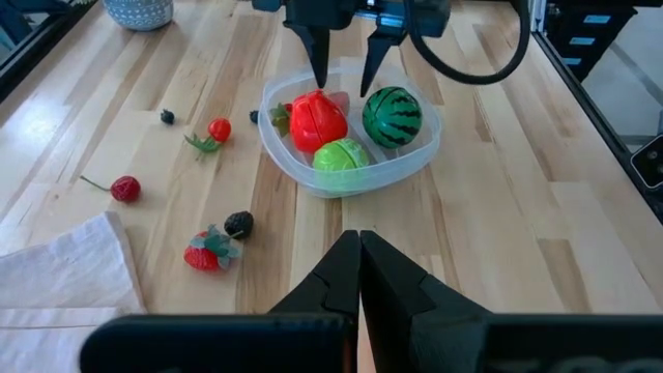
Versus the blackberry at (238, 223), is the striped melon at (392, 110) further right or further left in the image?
right
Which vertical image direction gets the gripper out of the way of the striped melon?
down
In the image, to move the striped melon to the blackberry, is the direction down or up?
down
